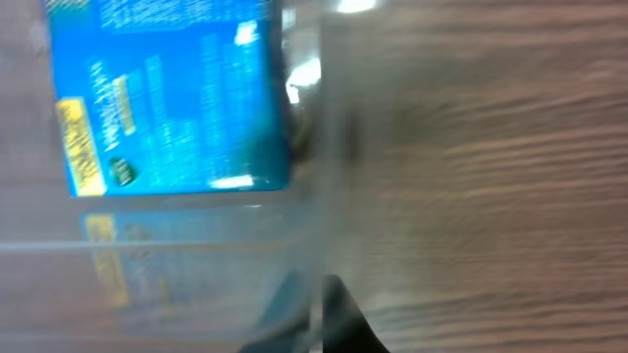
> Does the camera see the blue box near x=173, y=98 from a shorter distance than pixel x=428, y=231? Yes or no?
Yes.
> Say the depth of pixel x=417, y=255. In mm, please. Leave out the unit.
151
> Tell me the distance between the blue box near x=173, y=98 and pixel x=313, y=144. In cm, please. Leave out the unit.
6.0
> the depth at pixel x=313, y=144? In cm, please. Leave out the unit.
14.4
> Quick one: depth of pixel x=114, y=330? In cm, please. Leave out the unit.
17.6
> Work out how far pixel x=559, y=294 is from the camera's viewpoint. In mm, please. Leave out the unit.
149
